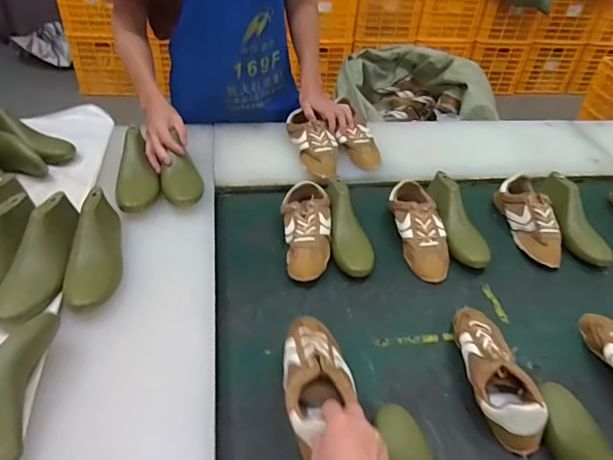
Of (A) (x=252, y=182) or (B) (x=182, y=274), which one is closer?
(B) (x=182, y=274)

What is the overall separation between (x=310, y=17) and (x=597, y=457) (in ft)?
3.428

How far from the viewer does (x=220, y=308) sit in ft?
2.592

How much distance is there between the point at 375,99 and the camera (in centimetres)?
188.1

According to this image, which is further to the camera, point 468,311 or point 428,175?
point 428,175

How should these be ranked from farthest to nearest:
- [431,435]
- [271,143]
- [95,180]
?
[271,143]
[95,180]
[431,435]

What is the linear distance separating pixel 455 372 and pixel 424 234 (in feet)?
0.933

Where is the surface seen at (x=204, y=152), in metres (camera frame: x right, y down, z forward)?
(-0.239, -0.181, 1.090)

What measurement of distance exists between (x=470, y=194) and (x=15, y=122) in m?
1.036

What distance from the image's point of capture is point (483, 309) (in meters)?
0.845

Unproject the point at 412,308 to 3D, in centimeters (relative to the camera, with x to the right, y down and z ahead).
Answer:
(19.0, 14.0, 83.7)

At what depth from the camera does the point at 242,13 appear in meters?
1.019

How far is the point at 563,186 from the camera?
1008 mm

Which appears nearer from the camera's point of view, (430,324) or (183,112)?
(430,324)

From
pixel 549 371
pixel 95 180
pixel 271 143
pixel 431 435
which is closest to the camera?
pixel 431 435

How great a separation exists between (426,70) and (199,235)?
1244 mm

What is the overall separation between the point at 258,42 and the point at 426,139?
0.507 meters

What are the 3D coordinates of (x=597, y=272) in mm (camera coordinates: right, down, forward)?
(595, 87, 953)

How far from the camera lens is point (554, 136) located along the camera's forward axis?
1256 mm

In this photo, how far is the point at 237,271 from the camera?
862 millimetres

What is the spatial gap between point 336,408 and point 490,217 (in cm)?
69.9

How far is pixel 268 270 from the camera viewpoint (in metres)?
0.878

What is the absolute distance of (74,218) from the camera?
80.7 cm
